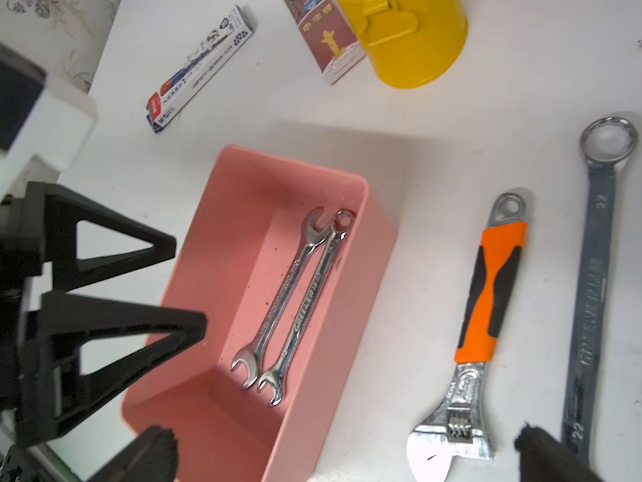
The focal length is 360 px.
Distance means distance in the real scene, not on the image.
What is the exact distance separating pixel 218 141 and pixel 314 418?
0.325 meters

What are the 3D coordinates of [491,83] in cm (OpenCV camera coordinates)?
(14.5, -12.4, 29.8)

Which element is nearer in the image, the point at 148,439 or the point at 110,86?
the point at 148,439

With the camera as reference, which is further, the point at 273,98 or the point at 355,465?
the point at 273,98

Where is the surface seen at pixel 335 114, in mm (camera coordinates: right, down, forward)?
(16, -121, 370)

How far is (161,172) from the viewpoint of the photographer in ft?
1.626

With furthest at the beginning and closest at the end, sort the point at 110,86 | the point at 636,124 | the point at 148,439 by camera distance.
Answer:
the point at 110,86 > the point at 636,124 > the point at 148,439

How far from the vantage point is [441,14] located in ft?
0.894

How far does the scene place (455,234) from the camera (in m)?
0.281

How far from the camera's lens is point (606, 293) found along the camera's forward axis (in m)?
0.223

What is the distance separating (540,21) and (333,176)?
0.217m

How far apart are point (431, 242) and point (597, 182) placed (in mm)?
117

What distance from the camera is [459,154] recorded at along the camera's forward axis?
0.970 ft

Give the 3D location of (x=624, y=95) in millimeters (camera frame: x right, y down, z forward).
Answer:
(218, -97, 249)

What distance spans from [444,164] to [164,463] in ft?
0.908

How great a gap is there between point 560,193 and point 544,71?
98mm

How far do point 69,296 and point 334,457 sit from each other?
222mm

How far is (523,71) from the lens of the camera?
11.35 inches

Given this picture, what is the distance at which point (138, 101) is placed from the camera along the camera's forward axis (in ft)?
1.892

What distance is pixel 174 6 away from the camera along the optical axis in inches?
23.39

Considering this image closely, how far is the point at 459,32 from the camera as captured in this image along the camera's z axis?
300 mm

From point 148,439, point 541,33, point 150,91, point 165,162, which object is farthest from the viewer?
point 150,91

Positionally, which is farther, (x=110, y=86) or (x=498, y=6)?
(x=110, y=86)
